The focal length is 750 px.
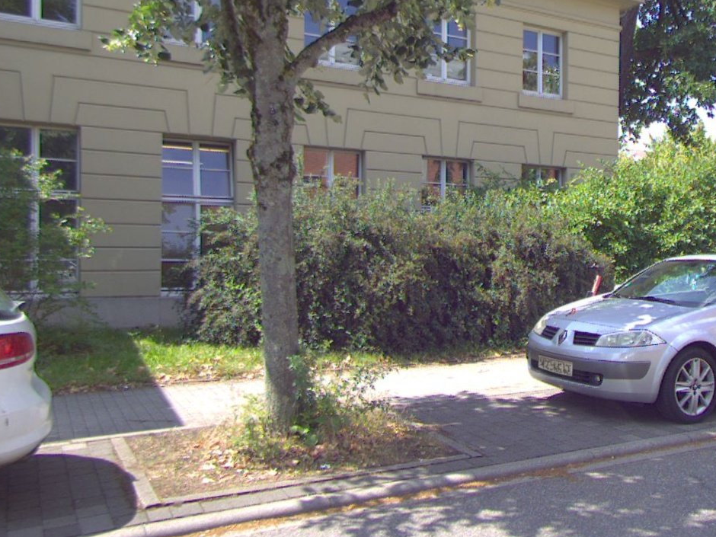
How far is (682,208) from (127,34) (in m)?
9.02

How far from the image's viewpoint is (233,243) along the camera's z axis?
419 inches

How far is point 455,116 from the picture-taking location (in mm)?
16208

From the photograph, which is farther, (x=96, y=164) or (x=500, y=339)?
(x=96, y=164)

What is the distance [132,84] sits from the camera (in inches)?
539

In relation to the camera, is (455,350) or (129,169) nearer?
(455,350)

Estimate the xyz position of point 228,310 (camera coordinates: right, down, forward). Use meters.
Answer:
(-1.63, 0.51, 10.04)

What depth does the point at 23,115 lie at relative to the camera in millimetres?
13299

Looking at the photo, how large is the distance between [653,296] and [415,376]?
8.87 feet

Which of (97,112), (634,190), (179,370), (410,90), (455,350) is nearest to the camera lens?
(179,370)

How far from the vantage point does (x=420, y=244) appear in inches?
400

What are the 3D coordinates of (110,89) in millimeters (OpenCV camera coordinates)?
(-4145, -2941, 13569)

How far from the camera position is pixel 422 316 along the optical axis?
9.94 metres

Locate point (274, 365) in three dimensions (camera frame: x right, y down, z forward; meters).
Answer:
(-0.57, 0.65, 5.44)

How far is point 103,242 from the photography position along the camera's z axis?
1363 cm

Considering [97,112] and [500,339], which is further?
[97,112]

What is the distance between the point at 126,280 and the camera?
1377cm

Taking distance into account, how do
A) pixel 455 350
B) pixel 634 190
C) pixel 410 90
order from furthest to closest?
pixel 410 90, pixel 634 190, pixel 455 350

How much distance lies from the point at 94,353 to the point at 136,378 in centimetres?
99

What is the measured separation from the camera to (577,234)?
10.8 meters

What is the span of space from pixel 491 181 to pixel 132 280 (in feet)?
21.6

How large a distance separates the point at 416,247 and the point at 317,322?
1.62 m

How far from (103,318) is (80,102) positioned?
143 inches
